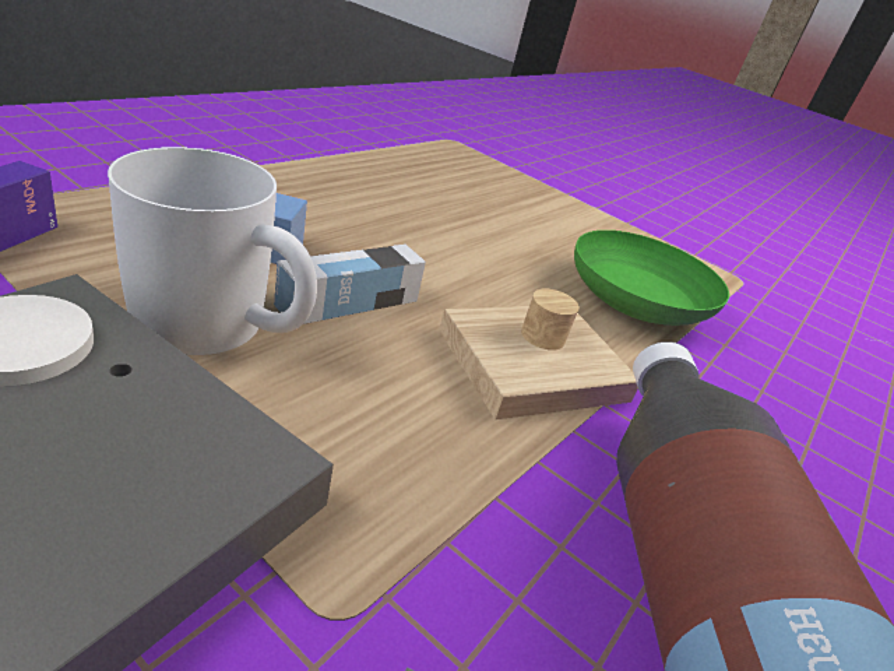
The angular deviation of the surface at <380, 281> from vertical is 0 deg.
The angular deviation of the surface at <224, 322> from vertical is 5 deg.
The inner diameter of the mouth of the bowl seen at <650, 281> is 0.109 meters.
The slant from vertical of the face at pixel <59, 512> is 90 deg.
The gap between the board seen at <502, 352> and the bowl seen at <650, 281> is 0.030 meters.
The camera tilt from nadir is 57 deg.
